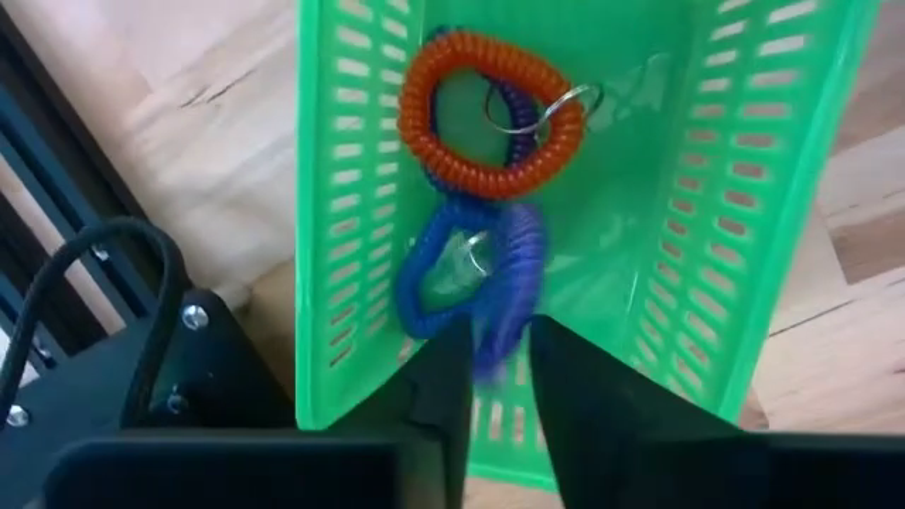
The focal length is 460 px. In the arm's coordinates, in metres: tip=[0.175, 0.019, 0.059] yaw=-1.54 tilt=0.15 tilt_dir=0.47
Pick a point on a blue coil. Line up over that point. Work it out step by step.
Blue coil: at (426, 284)
Spot straight below the gripper: (494, 280)
Offset right in the picture ~ -0.024 m
Offset up in the picture ~ -0.003 m
Picture right, in the arm's axes = (cos(yaw), sin(yaw)) = (cos(-1.54), sin(-1.54)) = (0.031, -1.000)
Picture up, in the arm's axes = (-sin(yaw), cos(yaw)) = (1.000, 0.031)
Move = offset right * picture right + offset up * picture up = -0.024 * (0.031, -1.000) + (-0.003) * (1.000, 0.031) = (-0.004, 0.024) m
New position = tip + move = (0.175, 0.019) + (-0.004, 0.024) = (0.171, 0.043) m
Distance to move = sqrt((-0.004)**2 + 0.024**2) = 0.024 m
Lined up before moving (within 0.02 m)? 0.024 >= 0.02, so no
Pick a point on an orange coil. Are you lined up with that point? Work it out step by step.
Orange coil: at (488, 113)
Spot straight below the gripper: (494, 280)
Offset right in the picture ~ -0.002 m
Offset up in the picture ~ 0.056 m
Picture right, in the arm's axes = (cos(yaw), sin(yaw)) = (cos(-1.54), sin(-1.54)) = (0.031, -1.000)
Picture up, in the arm's axes = (-sin(yaw), cos(yaw)) = (1.000, 0.031)
Move = offset right * picture right + offset up * picture up = -0.002 * (0.031, -1.000) + 0.056 * (1.000, 0.031) = (0.056, 0.004) m
New position = tip + move = (0.175, 0.019) + (0.056, 0.004) = (0.231, 0.023) m
Distance to move = sqrt(0.056**2 + 0.004**2) = 0.056 m
Lined up (within 0.02 m)? 0.056 >= 0.02, so no
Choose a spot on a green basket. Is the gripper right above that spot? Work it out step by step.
Green basket: at (327, 212)
Spot straight below the gripper: (494, 280)
Offset right in the picture ~ -0.043 m
Offset up in the picture ~ 0.028 m
Picture right, in the arm's axes = (cos(yaw), sin(yaw)) = (cos(-1.54), sin(-1.54)) = (0.031, -1.000)
Picture up, in the arm's axes = (-sin(yaw), cos(yaw)) = (1.000, 0.031)
Move = offset right * picture right + offset up * picture up = -0.043 * (0.031, -1.000) + 0.028 * (1.000, 0.031) = (0.027, 0.044) m
New position = tip + move = (0.175, 0.019) + (0.027, 0.044) = (0.202, 0.063) m
Distance to move = sqrt(0.027**2 + 0.044**2) = 0.052 m
Lined up (within 0.02 m)? 0.052 >= 0.02, so no
